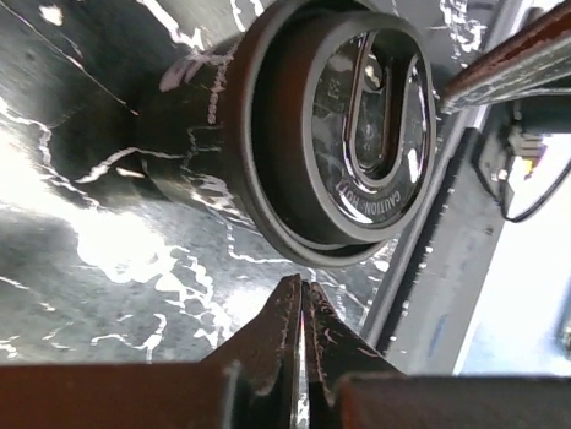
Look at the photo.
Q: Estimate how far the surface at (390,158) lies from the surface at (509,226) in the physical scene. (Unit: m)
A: Roughly 0.394 meters.
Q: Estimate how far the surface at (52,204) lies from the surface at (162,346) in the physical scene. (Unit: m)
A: Roughly 0.084 meters.
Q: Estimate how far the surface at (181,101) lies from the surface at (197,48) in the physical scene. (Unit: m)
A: Roughly 0.071 meters.
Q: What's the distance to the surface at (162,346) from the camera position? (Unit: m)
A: Approximately 0.228 meters.
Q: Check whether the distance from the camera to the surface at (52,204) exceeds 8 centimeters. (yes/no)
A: Yes.
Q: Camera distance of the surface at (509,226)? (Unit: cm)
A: The camera is 49.3 centimeters from the surface at (509,226).
